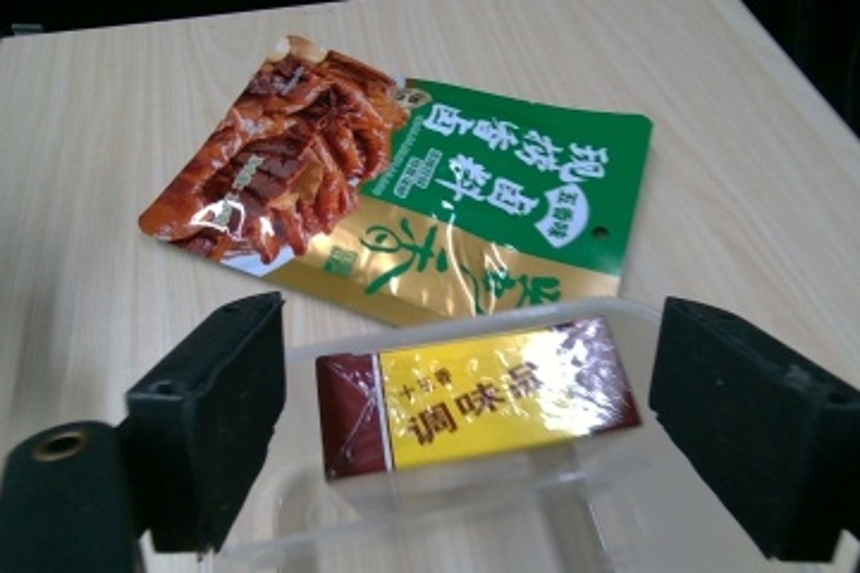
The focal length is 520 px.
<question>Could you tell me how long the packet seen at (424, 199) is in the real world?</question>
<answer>22.8 centimeters.</answer>
